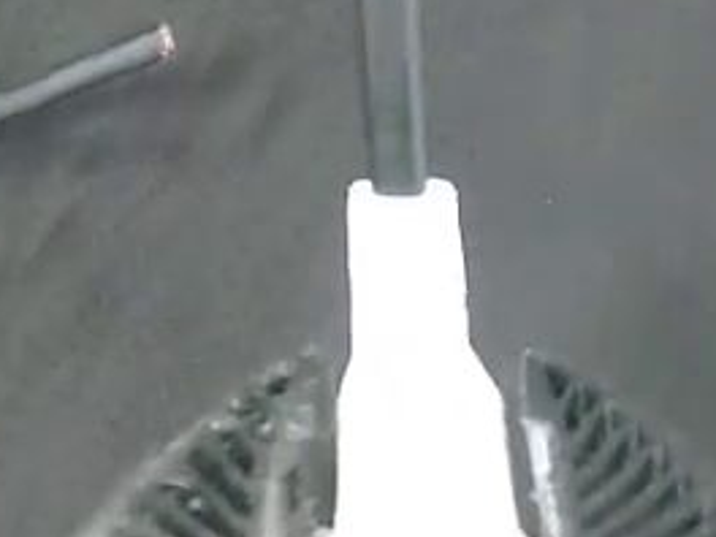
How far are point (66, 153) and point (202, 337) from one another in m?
0.042

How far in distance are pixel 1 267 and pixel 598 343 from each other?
4.50 inches

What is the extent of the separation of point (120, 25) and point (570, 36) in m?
0.086

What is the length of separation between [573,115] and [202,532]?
16.0cm

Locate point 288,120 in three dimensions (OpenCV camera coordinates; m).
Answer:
(-0.013, -0.028, 0.236)

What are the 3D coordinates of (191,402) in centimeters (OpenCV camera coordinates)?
(-3.1, 2.5, 23.7)

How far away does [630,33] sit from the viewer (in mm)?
243

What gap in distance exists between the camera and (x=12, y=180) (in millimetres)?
230

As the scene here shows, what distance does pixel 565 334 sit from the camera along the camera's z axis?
247 mm

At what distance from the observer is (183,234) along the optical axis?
23.5 centimetres

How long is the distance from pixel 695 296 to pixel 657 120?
3.8cm

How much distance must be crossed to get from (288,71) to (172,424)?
0.228 feet

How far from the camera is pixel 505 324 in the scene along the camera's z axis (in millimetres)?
245

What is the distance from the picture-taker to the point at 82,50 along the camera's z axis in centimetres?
23.0

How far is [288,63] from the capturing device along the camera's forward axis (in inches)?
9.25

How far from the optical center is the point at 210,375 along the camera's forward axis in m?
0.237

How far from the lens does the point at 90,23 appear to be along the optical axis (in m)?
0.230

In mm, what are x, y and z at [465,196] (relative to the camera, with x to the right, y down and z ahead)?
(21, -14, 241)
